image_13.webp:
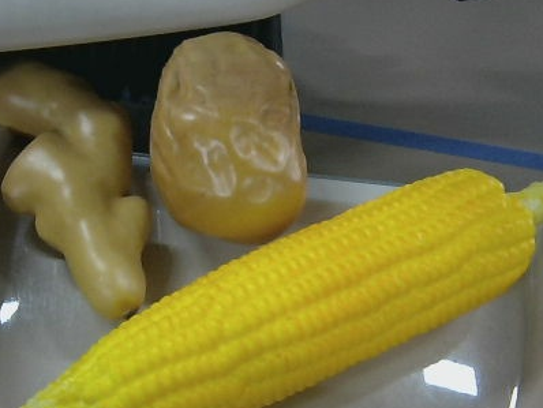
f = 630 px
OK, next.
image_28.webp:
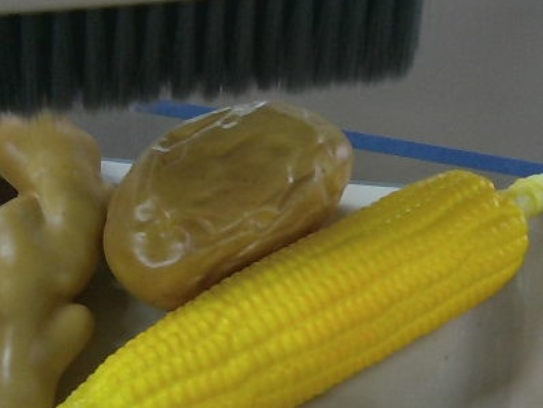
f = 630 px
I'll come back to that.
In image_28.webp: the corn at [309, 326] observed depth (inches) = 7.3
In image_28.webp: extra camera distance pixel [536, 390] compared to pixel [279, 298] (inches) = 1.4
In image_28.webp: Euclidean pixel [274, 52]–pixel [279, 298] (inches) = 2.9
